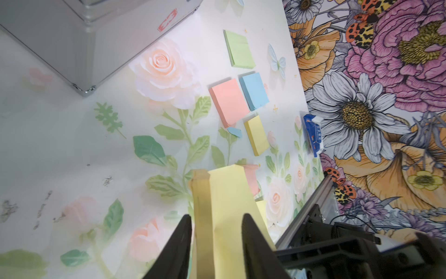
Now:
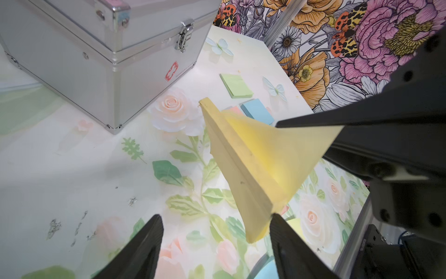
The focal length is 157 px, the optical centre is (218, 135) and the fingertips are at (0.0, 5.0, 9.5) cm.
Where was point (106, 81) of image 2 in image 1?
[74, 37]
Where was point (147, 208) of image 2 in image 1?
[124, 188]
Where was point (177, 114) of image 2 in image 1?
[167, 77]
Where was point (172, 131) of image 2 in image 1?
[160, 99]
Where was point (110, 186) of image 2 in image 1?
[79, 163]
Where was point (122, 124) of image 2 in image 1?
[96, 85]
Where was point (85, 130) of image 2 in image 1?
[41, 84]
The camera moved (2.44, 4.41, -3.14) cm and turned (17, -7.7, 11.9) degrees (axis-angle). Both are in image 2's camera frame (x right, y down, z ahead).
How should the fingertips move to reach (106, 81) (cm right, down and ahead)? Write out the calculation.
Same point in image 1: (74, 37)
Lens distortion: small
Corrected for the turn = (74, 37) rotated by (-17, 7.7, -11.9) degrees = (110, 122)
Disparity in y = 122 - 81 = 41 px
Pixels from centre = 122 - 135 = -13 px
Depth = (focal length · move down - pixels from centre · move ahead) / disparity = (157 · 4.41 - (-13) · (-3.14)) / 41 = (692.37 - 40.82) / 41 = 651.55 / 41 = 15.9 cm
Right of the camera ≈ -11.4 cm
Down from the camera ≈ -5.1 cm
Offset = (right, down, depth) - fingertips = (-11.4, -5.1, 15.9) - (0.0, 5.0, 9.5) = (-11.4, -10.1, 6.4) cm
Between the fingers? no
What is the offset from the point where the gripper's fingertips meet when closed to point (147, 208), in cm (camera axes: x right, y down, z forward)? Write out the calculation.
Same point in image 1: (124, 188)
Lens distortion: small
Corrected for the turn = (124, 188) rotated by (-17, 7.7, -11.9) degrees = (156, 261)
Disparity in y = 261 - 208 = 53 px
Pixels from centre = 261 - 135 = 126 px
Depth = (focal length · move down - pixels from centre · move ahead) / disparity = (157 · 4.41 - 126 · (-3.14)) / 53 = (692.37 - (-395.64)) / 53 = 1088.01 / 53 = 20.5 cm
Right of the camera ≈ -9.3 cm
Down from the camera ≈ 9.1 cm
Offset = (right, down, depth) - fingertips = (-9.3, 9.1, 20.5) - (0.0, 5.0, 9.5) = (-9.3, 4.1, 11.0) cm
Between the fingers? no
